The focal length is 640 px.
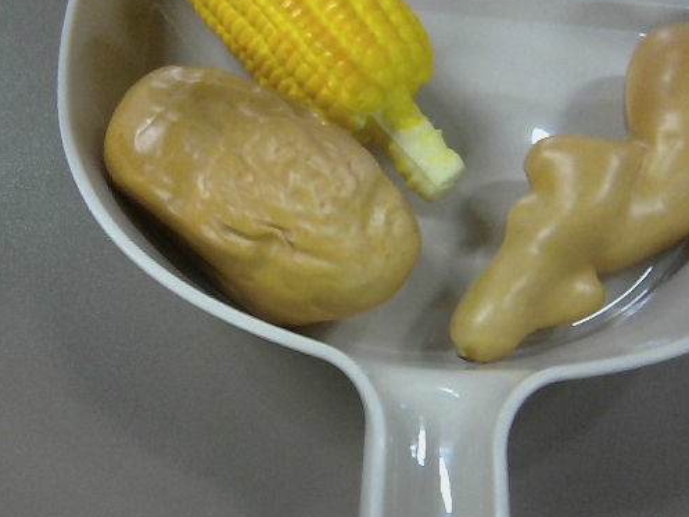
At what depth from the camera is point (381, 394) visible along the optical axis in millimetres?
150

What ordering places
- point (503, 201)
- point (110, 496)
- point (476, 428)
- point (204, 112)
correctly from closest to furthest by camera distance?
point (476, 428)
point (204, 112)
point (110, 496)
point (503, 201)

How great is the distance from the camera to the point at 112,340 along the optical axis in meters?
0.209

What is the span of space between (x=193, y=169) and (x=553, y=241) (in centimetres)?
10.8

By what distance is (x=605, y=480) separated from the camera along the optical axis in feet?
0.672

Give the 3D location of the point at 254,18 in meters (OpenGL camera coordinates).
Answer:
(-0.027, 0.072, -0.195)

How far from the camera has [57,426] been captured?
201 millimetres

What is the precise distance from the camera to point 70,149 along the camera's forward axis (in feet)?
0.539

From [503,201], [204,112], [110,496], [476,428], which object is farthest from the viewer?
[503,201]

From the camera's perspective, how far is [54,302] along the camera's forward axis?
0.211 metres

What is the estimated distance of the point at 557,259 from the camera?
0.646 feet

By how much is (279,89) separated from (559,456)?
0.145 meters

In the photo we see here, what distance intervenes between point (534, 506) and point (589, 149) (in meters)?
0.113

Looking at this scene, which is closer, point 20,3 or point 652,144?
point 652,144

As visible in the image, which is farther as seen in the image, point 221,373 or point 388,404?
point 221,373

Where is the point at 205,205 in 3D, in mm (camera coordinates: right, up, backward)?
(-35, 13, -164)

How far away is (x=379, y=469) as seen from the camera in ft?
0.446

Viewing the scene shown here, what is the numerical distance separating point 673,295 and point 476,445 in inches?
3.93

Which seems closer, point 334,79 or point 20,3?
point 334,79

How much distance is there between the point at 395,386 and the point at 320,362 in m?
0.060

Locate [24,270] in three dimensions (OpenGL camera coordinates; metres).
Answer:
(-0.108, -0.004, -0.214)

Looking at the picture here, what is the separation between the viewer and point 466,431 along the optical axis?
0.481ft

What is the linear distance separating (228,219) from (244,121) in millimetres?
28
